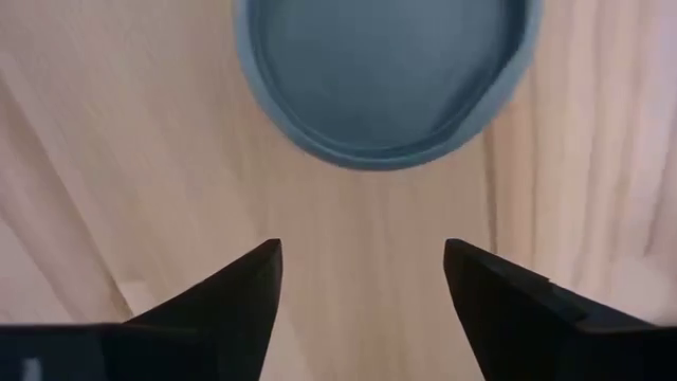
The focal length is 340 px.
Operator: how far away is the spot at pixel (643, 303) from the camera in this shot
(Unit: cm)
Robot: 28.3 centimetres
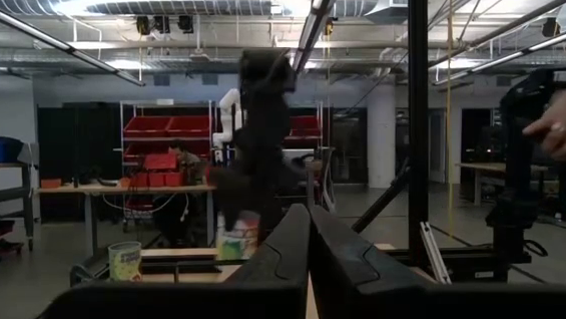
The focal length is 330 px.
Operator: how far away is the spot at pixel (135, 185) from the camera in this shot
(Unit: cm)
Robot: 289.8 centimetres
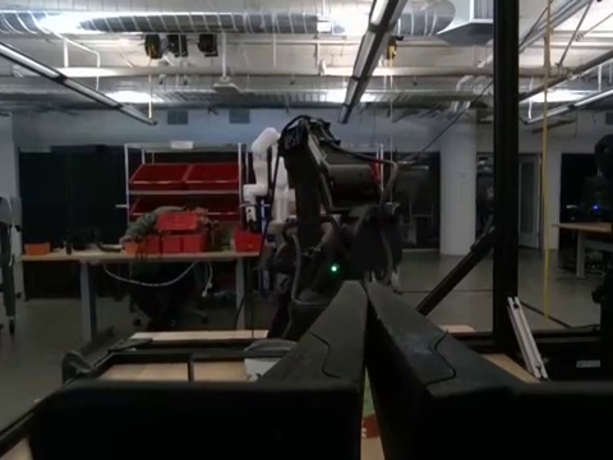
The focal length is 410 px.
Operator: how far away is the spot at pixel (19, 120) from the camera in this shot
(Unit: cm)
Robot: 494.9 centimetres
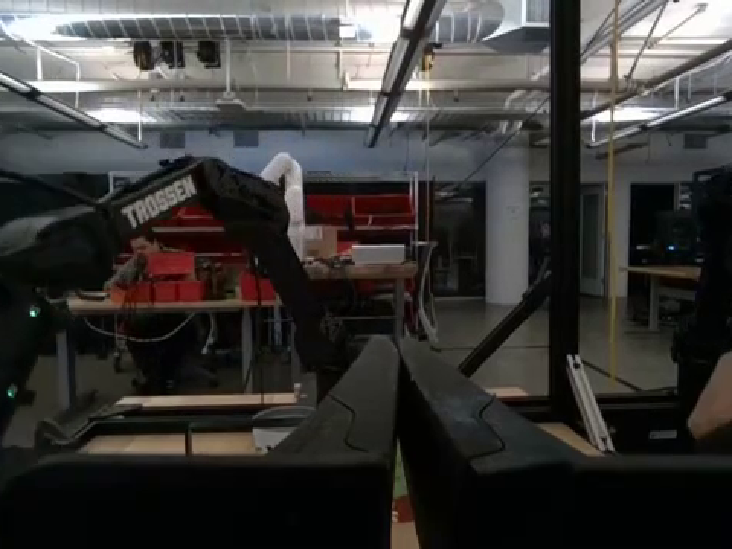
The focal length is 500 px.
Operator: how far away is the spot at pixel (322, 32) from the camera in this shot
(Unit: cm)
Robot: 328.0 centimetres
